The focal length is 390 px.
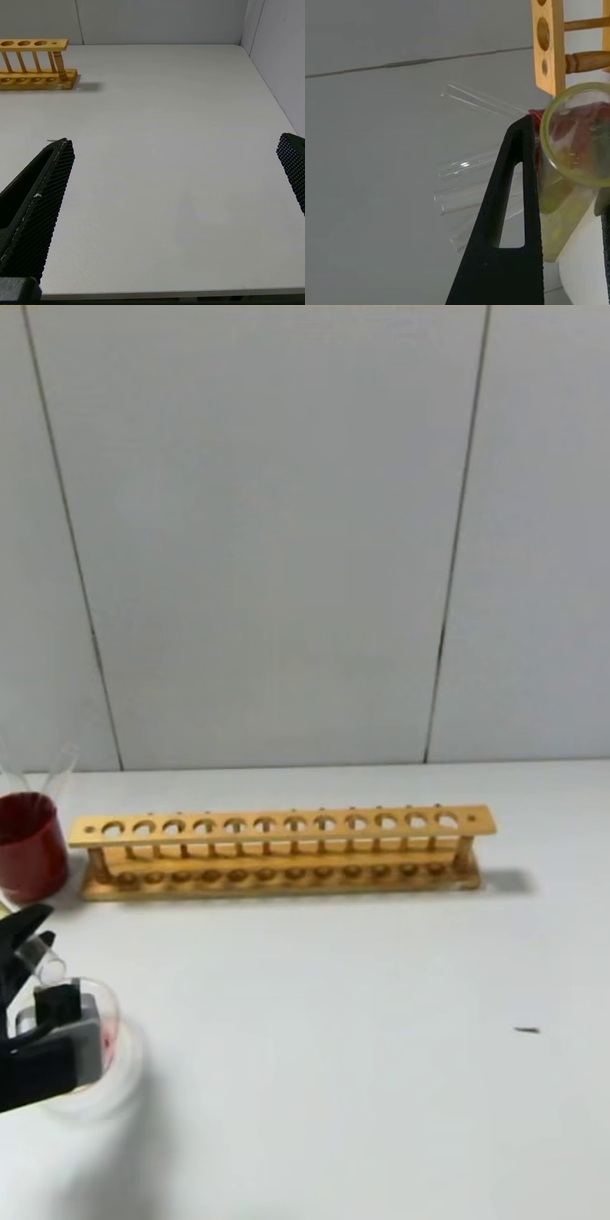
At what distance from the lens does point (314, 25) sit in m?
0.426

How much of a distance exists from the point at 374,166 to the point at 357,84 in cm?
10.3

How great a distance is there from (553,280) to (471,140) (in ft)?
0.980

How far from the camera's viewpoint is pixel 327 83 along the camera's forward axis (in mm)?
450

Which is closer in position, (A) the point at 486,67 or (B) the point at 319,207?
(A) the point at 486,67

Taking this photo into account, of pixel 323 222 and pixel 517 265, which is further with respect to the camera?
pixel 323 222

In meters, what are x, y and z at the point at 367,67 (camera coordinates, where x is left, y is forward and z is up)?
(0.096, 0.451, 0.095)

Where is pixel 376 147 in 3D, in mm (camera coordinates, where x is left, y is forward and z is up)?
(94, 489, 6)

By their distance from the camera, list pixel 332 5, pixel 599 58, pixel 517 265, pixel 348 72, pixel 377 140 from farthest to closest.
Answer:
pixel 377 140 → pixel 348 72 → pixel 332 5 → pixel 599 58 → pixel 517 265

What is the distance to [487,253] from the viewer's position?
81mm

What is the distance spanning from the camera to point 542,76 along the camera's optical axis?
0.898ft

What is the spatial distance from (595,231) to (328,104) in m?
0.342

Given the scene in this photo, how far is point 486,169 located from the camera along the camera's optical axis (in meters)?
0.529

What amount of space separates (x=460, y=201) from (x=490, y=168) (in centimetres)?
6.1

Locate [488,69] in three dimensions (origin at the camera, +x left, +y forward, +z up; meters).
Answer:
(-0.039, 0.475, 0.102)

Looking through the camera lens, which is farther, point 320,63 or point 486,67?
point 486,67

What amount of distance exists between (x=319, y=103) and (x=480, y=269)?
1.366 ft

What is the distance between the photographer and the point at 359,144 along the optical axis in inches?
19.06

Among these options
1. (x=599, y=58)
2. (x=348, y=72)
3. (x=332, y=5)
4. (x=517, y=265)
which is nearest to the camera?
(x=517, y=265)

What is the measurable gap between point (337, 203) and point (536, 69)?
1.078ft

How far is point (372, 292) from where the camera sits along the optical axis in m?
0.571

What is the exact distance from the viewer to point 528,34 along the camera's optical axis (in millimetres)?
465

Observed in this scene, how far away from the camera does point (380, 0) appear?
0.425 meters
